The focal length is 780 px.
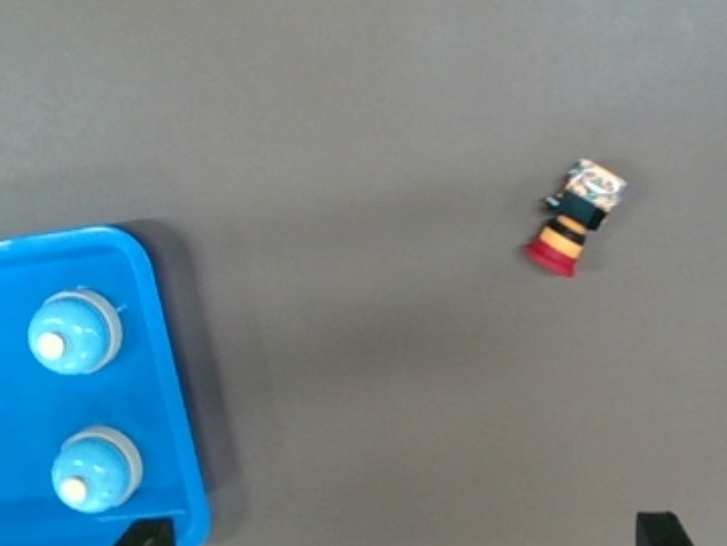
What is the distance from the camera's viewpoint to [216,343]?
0.615 metres

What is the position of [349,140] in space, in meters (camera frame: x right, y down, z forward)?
(-0.009, -0.095, 0.558)

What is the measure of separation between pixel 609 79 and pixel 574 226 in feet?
0.338

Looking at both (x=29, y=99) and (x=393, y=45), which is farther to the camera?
(x=29, y=99)

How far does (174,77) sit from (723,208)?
0.401 m

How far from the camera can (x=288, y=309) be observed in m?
0.596

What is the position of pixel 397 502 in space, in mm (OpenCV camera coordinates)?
(28, 178, 612)

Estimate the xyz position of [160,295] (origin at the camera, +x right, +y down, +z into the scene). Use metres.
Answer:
(-0.153, 0.016, 0.616)

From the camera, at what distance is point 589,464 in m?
0.572

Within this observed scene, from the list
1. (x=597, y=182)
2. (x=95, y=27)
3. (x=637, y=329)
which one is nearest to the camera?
(x=597, y=182)

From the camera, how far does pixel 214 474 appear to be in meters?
0.642

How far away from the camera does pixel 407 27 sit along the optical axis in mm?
531

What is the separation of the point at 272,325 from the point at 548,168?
0.775ft

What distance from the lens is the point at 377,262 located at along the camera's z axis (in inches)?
22.55

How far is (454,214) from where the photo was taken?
55.3cm

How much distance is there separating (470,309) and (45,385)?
1.133 feet

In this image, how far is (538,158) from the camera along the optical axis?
531 millimetres

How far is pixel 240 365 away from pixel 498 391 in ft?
0.648

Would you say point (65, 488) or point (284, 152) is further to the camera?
point (65, 488)

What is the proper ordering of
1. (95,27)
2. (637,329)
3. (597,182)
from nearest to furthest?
(597,182) < (637,329) < (95,27)

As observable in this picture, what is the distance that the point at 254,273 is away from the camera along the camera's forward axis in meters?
0.594

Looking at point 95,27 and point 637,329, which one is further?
point 95,27

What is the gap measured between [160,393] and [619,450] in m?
0.354
